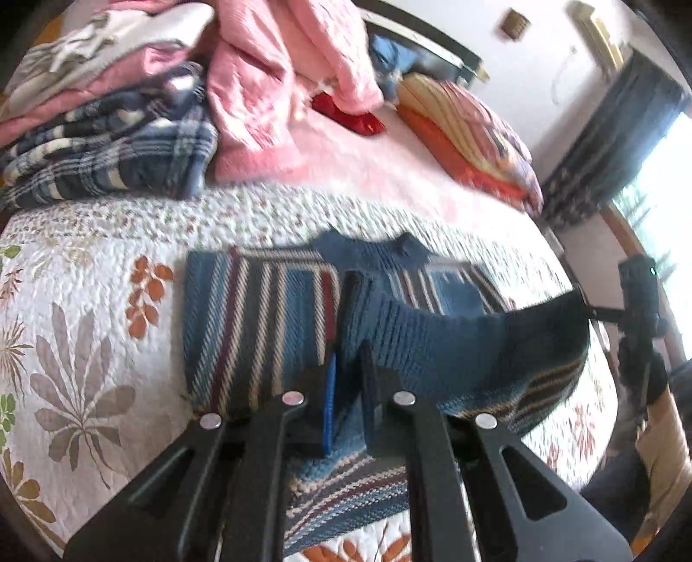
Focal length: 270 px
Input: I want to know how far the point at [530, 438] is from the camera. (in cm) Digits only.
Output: 31.2
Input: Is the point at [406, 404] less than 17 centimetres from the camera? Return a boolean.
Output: true
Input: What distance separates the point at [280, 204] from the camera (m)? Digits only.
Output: 0.381
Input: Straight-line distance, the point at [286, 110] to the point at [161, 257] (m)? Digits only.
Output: 0.353
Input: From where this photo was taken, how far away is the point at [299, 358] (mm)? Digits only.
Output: 252
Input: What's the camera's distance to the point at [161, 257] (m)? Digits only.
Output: 0.257
